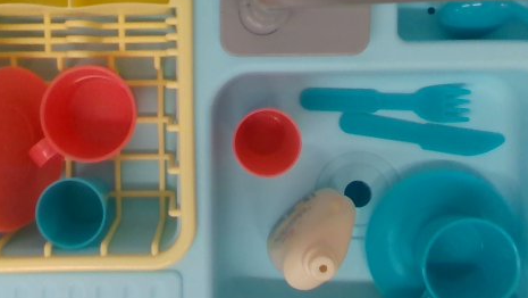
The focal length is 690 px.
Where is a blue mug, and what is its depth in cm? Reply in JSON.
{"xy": [469, 265], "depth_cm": 45.3}
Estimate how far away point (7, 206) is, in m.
0.415
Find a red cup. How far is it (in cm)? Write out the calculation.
Location: (267, 142)
Edge pixels: (233, 142), (301, 142)
Apparent span = 301 - 233 = 68 px
Actual span ~ 4.3 cm
Distance = focal length * actual span / apparent span = 690 * 4.3 / 68 = 43.6 cm
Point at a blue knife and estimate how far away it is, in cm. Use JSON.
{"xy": [422, 138], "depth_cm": 45.8}
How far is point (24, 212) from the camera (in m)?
0.425
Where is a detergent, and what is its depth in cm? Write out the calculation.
Location: (313, 233)
Edge pixels: (279, 271), (354, 205)
Apparent span = sqrt((354 - 279)**2 + (271 - 205)**2) = 100 px
Actual span ~ 6.1 cm
Distance = focal length * actual span / apparent span = 690 * 6.1 / 100 = 42.1 cm
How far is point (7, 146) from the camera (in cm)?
42.0
